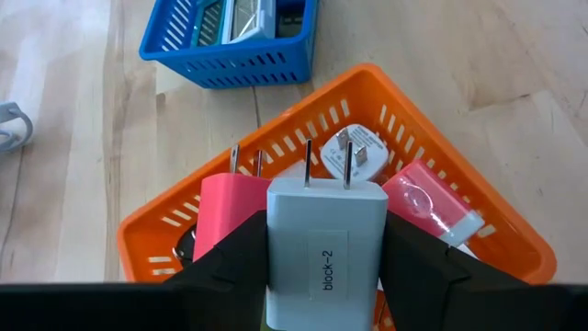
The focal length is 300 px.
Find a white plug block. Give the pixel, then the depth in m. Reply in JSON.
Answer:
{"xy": [325, 248], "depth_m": 0.085}

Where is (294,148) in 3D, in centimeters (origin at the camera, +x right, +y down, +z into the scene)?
(-0.1, -1.1, 15.9)

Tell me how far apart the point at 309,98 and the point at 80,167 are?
0.709 feet

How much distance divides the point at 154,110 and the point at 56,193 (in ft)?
0.349

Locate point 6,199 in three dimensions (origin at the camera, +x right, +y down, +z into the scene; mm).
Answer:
(-252, 27, 256)

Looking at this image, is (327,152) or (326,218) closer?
(326,218)

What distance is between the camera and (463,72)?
18.5 centimetres

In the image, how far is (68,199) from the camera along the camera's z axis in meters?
0.238

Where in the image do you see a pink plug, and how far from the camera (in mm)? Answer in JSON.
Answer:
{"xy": [228, 213], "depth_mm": 114}

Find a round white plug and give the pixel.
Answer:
(357,151)

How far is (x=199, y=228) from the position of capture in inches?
4.71

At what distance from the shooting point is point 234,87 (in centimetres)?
22.9

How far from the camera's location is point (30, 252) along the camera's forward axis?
229mm

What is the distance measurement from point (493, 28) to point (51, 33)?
428mm

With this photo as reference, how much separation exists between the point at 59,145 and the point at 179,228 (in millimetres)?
187

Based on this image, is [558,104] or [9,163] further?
[9,163]

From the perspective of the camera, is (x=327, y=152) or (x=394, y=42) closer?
(x=327, y=152)

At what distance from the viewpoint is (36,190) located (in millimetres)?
251

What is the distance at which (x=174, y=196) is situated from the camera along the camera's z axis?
0.477 ft

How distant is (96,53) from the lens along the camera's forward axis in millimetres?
295
